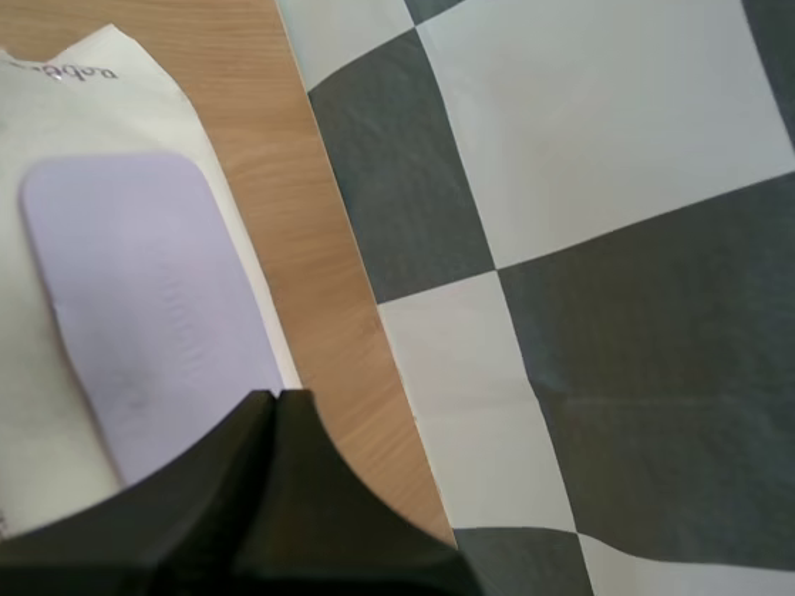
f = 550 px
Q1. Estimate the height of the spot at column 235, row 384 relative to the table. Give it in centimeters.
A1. ~7.4 centimeters

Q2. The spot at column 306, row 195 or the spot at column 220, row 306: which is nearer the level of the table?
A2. the spot at column 306, row 195

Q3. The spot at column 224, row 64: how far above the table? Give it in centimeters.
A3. ~0.0 centimeters

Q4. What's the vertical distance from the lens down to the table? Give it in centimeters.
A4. ~23.3 centimeters

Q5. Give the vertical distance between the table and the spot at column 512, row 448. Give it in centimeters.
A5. ~6.1 centimeters

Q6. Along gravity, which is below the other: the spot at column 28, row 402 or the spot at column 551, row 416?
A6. the spot at column 28, row 402

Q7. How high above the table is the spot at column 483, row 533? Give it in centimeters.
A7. ~2.3 centimeters

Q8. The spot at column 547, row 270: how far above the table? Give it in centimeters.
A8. ~11.5 centimeters

